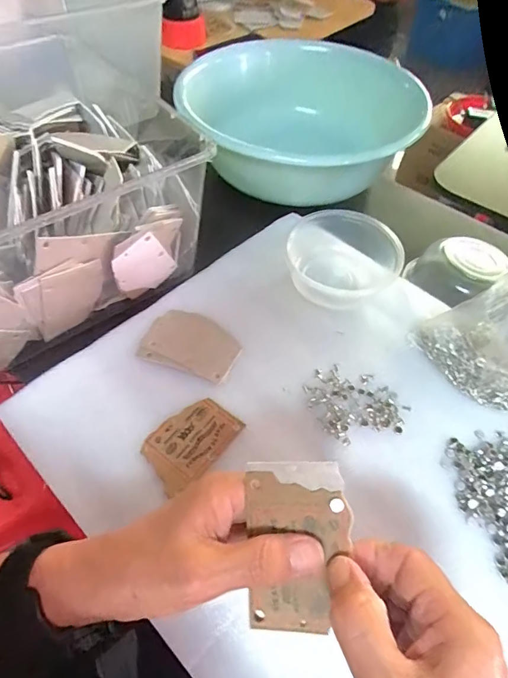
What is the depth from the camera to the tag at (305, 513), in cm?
22.2
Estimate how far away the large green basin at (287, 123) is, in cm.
52.7
